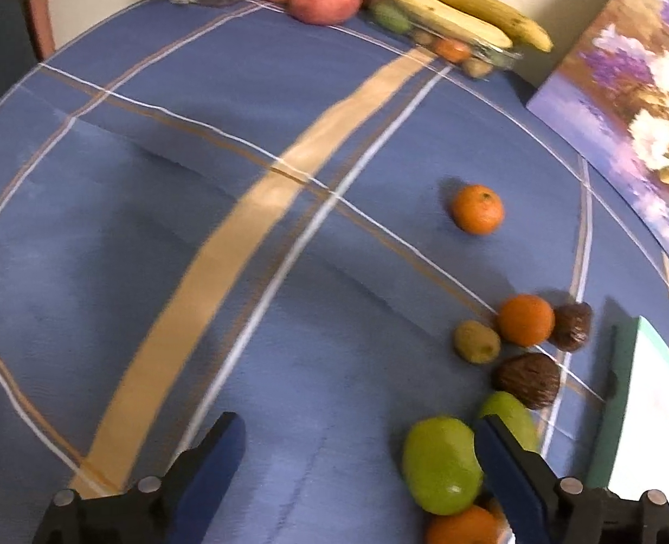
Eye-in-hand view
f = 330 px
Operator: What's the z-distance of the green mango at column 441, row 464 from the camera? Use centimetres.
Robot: 12.4 centimetres
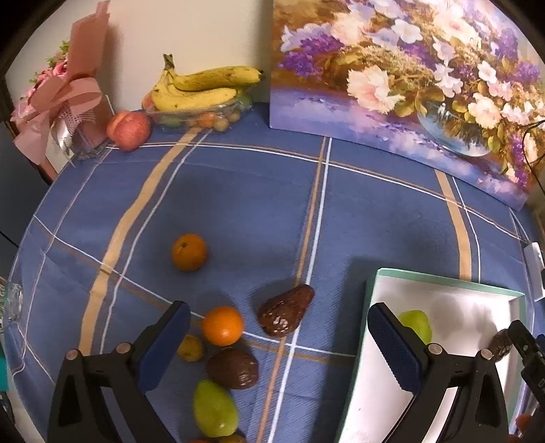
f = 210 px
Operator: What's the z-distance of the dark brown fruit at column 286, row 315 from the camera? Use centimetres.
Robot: 15.5 centimetres
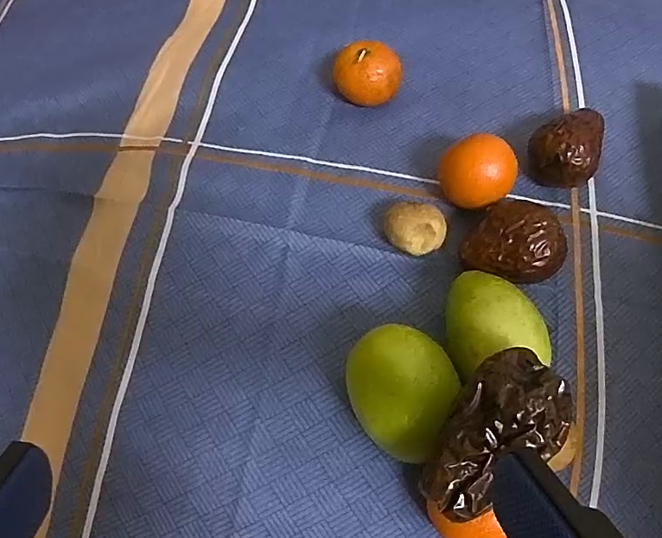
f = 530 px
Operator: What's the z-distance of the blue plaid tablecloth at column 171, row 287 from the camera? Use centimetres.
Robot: 23.0 centimetres
